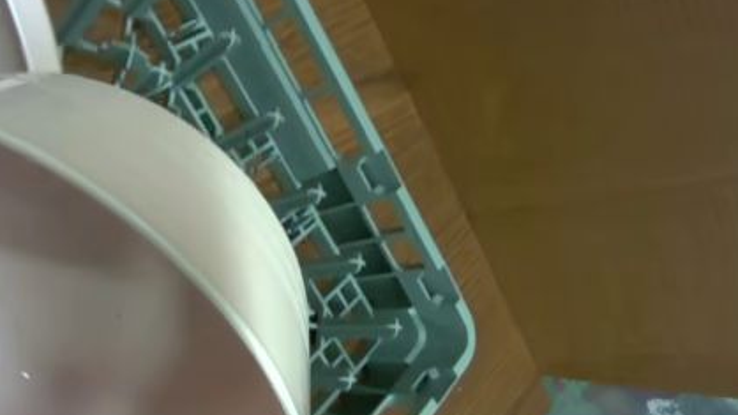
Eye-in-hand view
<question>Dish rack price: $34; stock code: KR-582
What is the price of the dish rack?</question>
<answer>$34</answer>
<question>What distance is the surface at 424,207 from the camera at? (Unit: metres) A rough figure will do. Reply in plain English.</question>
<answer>The surface at 424,207 is at a depth of 0.56 m.</answer>
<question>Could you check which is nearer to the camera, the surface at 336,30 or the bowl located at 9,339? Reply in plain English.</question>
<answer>Of the two, the surface at 336,30 and the bowl located at 9,339, the one nearest the camera is the bowl located at 9,339.</answer>
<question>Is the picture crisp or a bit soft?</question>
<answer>A bit soft</answer>
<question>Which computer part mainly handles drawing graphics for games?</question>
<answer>The GPU (graphics card)</answer>
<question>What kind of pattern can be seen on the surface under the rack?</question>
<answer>Wood grain</answer>
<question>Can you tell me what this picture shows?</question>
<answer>A close view of a pale, rounded container beside a green plastic rack on a wooden surface, with a plain brown panel to the right.</answer>
